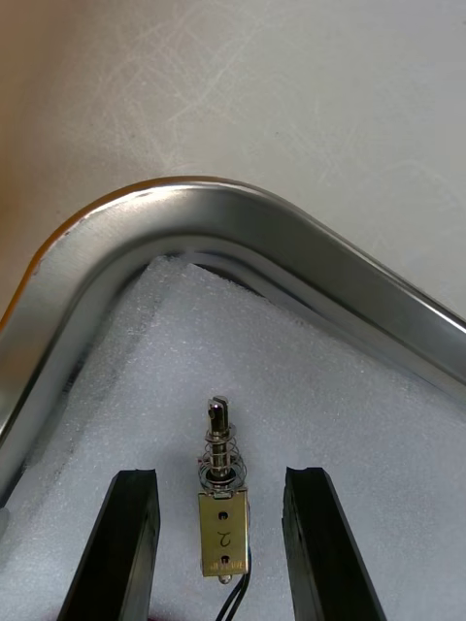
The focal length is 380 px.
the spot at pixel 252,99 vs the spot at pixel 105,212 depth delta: 0.026 m.
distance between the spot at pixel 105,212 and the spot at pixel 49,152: 0.042 m.
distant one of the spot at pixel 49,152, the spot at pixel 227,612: The spot at pixel 227,612.
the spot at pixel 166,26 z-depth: 0.096 m.
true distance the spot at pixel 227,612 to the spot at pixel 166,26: 0.184 m.
